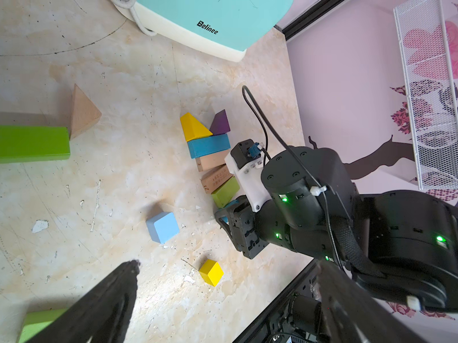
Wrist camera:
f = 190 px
Operator: If a sensor reports each object's distance from the lens in meters, which reading would be lower, the green bar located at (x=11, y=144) or the yellow cube located at (x=211, y=272)?
Robot: The green bar.
Operator: A sideways reach starts at the green bar and ends at the yellow cube located at (x=211, y=272). Which image direction is that, left or right?
Robot: Right.
Operator: If a gripper meant to grasp the leftmost of the yellow cube located at (x=211, y=272) or the green bar in the image slipped onto the other one, which did it end up grasping?
Robot: The yellow cube.
